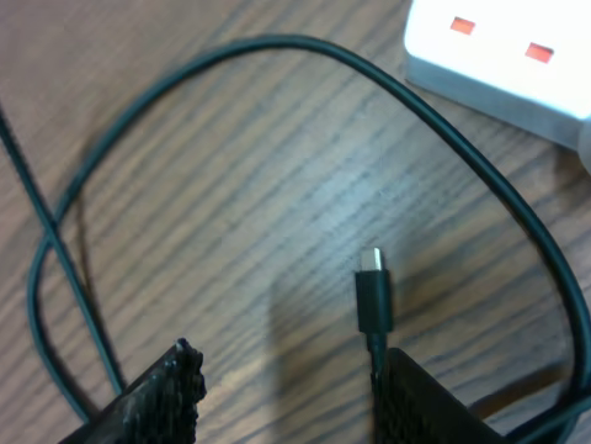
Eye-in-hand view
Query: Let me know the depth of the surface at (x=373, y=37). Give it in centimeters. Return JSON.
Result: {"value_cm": 14.7}
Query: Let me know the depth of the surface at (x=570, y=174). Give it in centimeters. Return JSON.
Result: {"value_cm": 12.8}
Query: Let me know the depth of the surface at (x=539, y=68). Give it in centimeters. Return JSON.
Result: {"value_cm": 11.0}
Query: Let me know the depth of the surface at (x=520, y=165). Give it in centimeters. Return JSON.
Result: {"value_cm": 13.2}
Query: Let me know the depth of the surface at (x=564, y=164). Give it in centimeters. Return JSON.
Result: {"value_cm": 12.9}
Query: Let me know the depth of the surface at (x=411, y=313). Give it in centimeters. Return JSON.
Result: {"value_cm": 13.8}
